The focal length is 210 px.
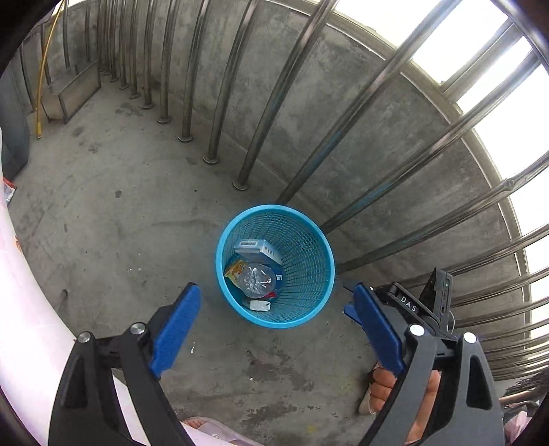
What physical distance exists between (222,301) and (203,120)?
66.9 cm

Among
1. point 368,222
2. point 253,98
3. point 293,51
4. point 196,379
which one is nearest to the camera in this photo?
point 293,51

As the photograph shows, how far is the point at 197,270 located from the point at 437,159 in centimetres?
67.8

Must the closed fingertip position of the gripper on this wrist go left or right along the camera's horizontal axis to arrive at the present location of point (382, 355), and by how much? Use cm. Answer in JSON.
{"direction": "right", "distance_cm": 4.7}

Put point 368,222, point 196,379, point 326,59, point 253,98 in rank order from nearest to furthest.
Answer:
point 326,59, point 196,379, point 253,98, point 368,222

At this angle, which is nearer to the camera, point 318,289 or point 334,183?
point 318,289

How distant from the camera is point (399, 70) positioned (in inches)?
8.02

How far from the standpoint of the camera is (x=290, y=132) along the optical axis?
0.56m

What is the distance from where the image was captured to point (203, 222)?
1.961ft

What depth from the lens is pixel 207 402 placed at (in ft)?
1.34

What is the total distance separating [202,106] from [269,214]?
53.9cm

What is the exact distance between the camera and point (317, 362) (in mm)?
560

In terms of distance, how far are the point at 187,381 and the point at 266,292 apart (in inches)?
13.38

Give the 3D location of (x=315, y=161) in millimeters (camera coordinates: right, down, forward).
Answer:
(87, -149, 427)

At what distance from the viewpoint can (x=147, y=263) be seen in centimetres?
50.0

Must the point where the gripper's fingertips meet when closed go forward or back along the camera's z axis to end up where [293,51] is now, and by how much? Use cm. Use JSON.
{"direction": "forward", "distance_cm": 12.9}

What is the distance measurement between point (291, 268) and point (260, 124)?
14.68 inches

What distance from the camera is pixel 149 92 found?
60.2 cm

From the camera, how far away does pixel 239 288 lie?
54.4cm

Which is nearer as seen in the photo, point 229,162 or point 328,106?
point 328,106

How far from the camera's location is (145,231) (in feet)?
1.73

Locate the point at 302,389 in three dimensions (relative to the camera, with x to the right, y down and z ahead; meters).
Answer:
(0.086, 0.481, 0.509)

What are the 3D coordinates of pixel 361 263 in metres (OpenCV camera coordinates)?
(0.268, 0.098, 0.607)

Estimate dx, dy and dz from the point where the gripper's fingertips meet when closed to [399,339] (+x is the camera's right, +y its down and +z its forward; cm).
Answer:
(5.0, 0.8, -6.6)

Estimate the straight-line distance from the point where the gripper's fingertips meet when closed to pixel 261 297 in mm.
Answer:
444

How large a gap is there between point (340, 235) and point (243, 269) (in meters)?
0.39

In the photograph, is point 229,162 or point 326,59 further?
point 229,162
